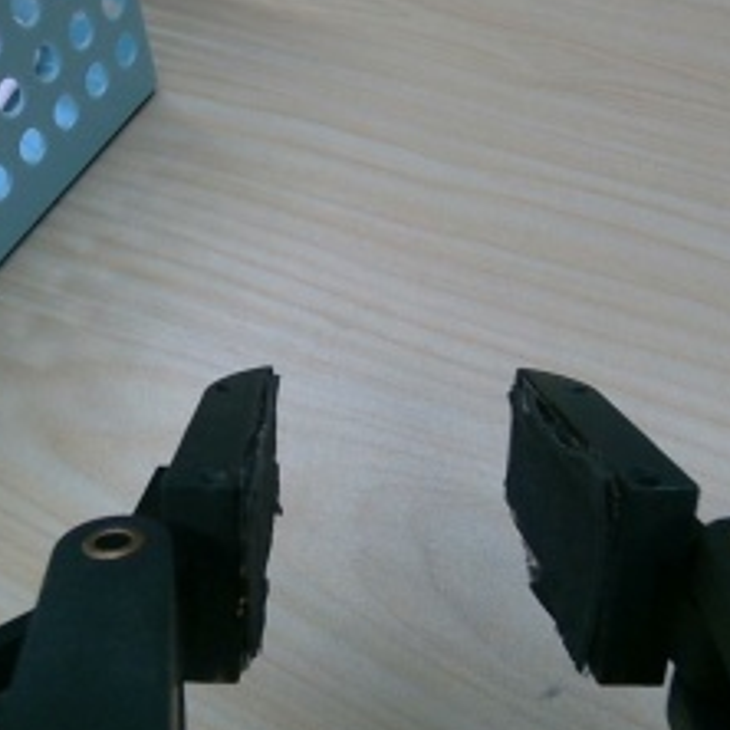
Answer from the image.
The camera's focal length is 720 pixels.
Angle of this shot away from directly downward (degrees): 32
